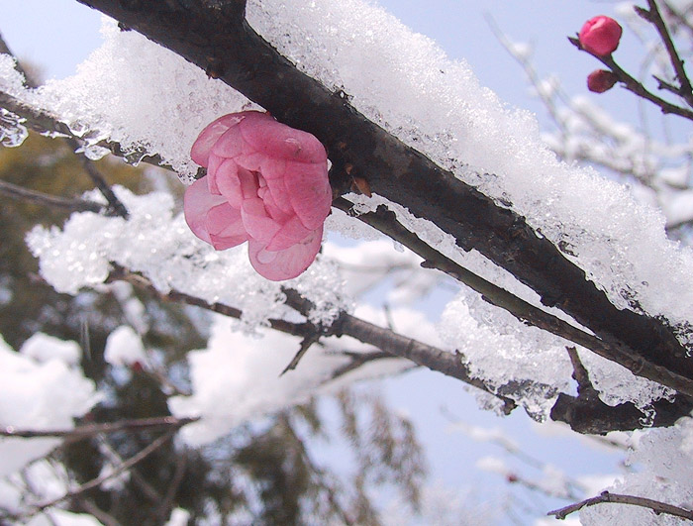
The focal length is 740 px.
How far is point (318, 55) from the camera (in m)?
0.096
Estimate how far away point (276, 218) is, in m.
0.088
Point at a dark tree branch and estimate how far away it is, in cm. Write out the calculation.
Position in the image: (338, 328)
Opposite edges: (112, 271), (513, 402)
Apparent size = √((513 − 112)² + (402 − 271)²) = 422 px
True size ≈ 7.9 cm
Distance from the camera = focal length × true size / apparent size = 740 × 7.9 / 422 = 13.9 cm
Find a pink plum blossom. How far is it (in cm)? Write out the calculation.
Position in the image: (259, 192)
Opposite edges: (226, 115), (299, 273)
Apparent size = √((299 − 226)² + (273 − 115)²) = 174 px
True size ≈ 2.1 cm
Distance from the camera = focal length × true size / apparent size = 740 × 2.1 / 174 = 8.9 cm
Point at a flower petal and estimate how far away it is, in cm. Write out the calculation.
Position in the image: (280, 140)
Opposite edges: (239, 124), (327, 157)
Apparent size = √((327 − 239)² + (157 − 124)²) = 94 px
True size ≈ 1.1 cm
Distance from the camera = focal length × true size / apparent size = 740 × 1.1 / 94 = 8.7 cm
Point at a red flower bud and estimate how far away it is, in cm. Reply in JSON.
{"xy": [600, 36], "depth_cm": 13.9}
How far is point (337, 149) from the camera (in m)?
0.090
